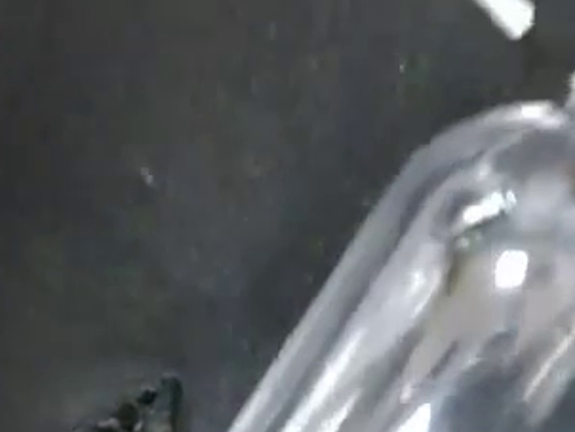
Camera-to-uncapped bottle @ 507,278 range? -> Approximately 12.3 cm.
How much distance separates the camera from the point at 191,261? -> 13.1 cm, roughly.
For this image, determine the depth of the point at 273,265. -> Looks like 13.1 cm.
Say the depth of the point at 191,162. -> 12.6 cm or so.
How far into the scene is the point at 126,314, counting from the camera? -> Approximately 13.5 cm.
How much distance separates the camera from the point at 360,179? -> Approximately 12.5 cm.
